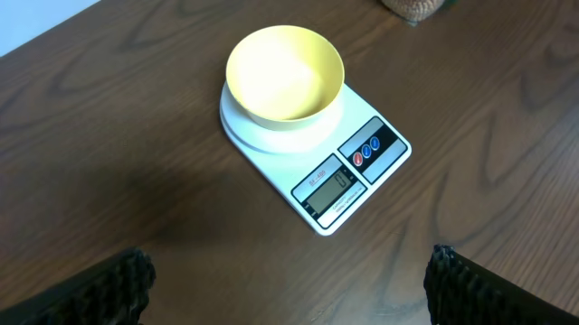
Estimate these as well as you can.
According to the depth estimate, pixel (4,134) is 14 inches from the camera.
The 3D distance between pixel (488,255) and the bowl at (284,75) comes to 12 inches.
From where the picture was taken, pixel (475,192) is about 13 inches away.
